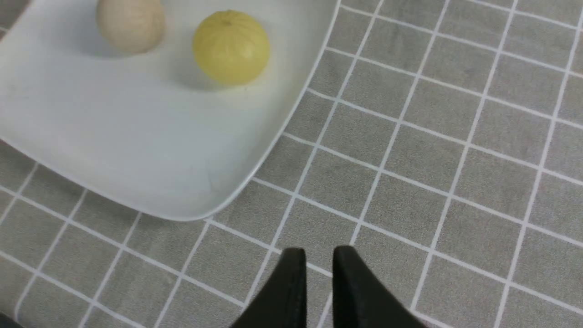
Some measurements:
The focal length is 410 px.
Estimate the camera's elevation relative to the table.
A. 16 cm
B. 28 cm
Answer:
B
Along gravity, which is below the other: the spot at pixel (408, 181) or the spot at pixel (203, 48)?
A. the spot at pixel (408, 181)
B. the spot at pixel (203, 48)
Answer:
A
